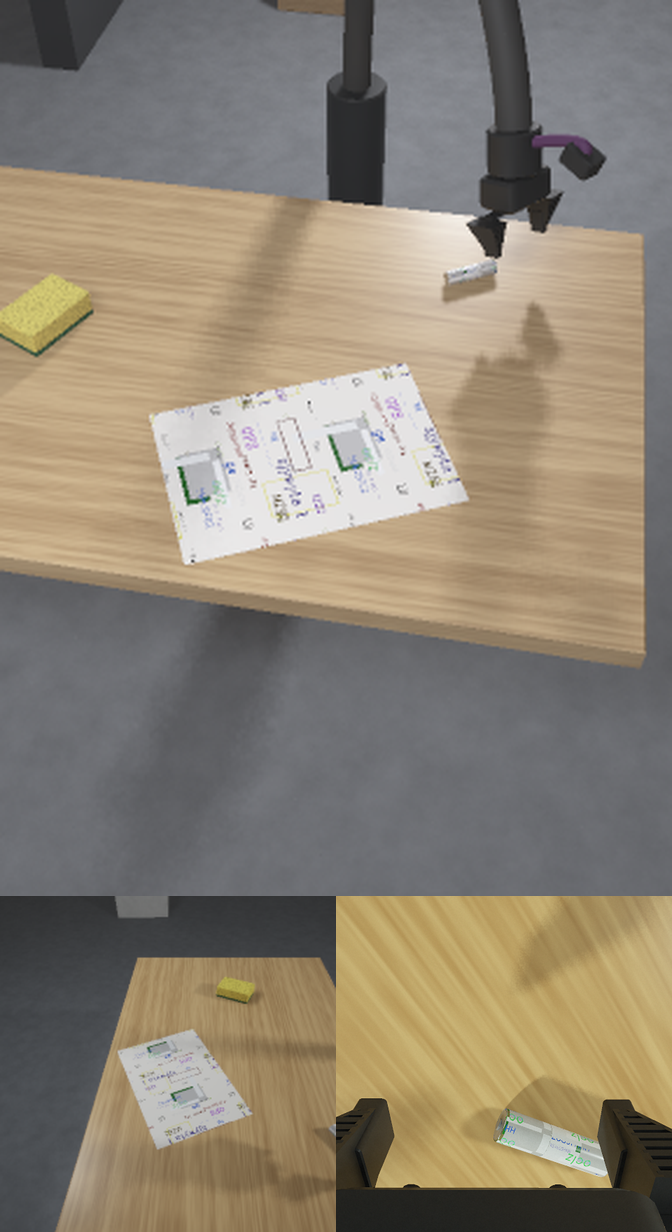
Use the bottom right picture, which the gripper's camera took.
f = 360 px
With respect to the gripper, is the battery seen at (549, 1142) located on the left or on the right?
Right, as far as I can tell.
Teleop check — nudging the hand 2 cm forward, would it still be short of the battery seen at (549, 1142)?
Yes.
